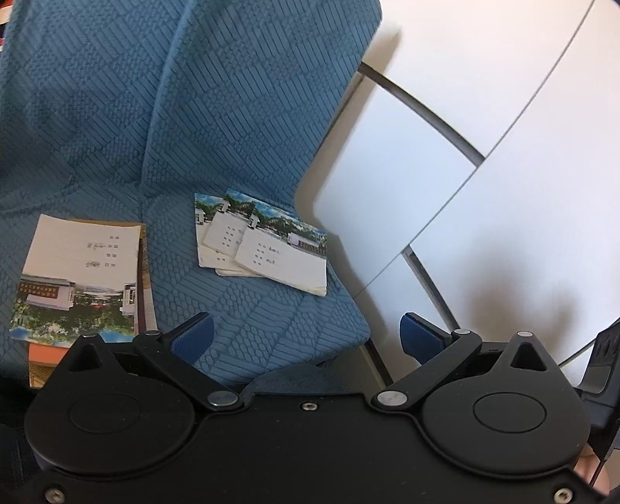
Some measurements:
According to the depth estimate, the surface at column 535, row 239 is 0.368 m from the camera.
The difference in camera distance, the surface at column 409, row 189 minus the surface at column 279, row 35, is 0.158 m.
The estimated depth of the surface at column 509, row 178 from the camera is 0.398 m.
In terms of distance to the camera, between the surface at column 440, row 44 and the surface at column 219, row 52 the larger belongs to the surface at column 440, row 44.
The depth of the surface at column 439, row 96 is 0.483 m.
